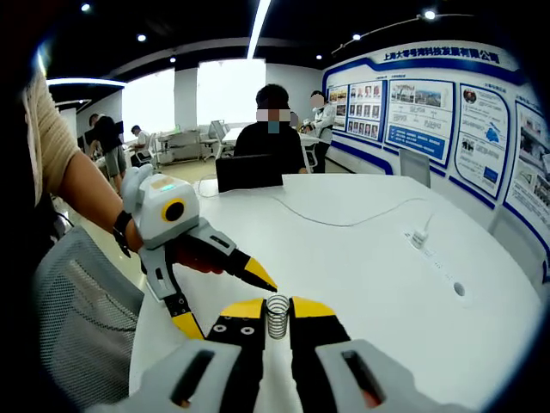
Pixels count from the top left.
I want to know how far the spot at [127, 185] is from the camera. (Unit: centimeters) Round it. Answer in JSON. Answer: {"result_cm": 14}
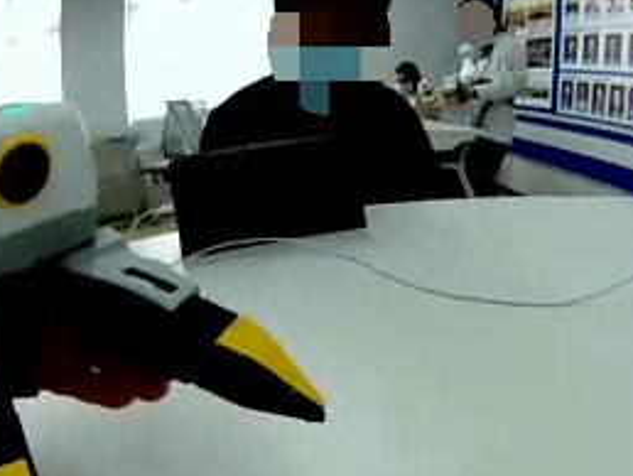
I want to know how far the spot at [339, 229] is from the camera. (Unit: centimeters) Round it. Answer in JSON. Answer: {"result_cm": 64}
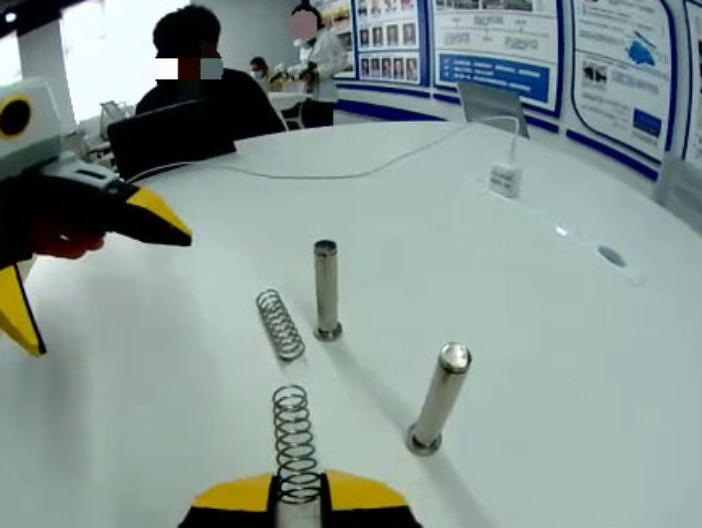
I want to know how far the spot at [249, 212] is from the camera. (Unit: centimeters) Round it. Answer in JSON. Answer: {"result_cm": 35}
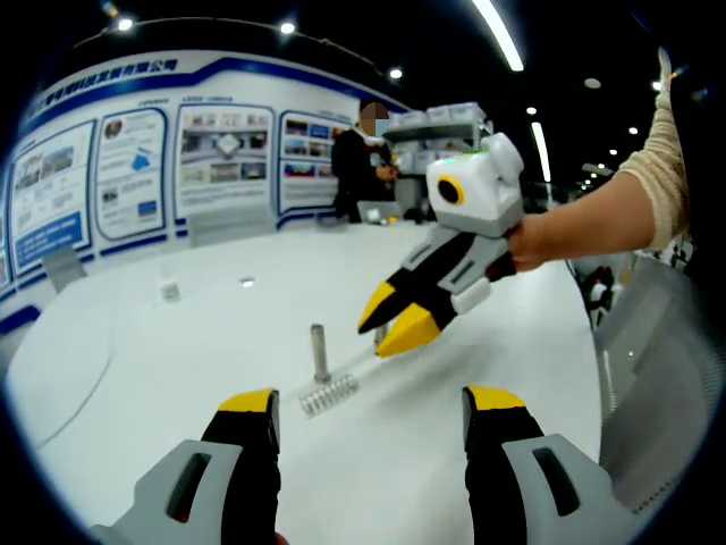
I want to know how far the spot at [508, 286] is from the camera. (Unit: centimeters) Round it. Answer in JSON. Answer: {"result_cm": 47}
